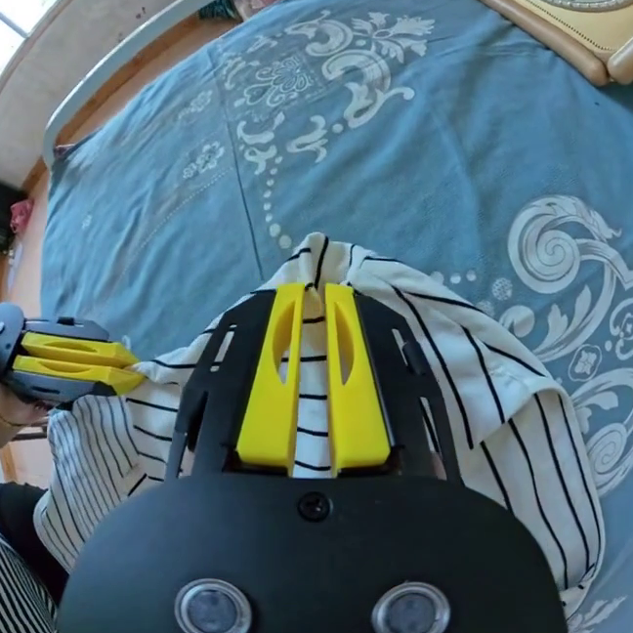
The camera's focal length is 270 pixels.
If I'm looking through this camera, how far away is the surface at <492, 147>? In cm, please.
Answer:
Roughly 20.4 cm from the viewpoint.
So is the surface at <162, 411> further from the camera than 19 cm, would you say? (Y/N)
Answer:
Y
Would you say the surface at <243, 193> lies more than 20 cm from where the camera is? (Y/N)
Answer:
Y
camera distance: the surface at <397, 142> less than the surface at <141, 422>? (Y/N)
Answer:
Y
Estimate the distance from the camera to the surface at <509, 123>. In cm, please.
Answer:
Estimated at 19.8 cm.
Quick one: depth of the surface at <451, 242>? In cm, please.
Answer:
Depth: 21.4 cm.
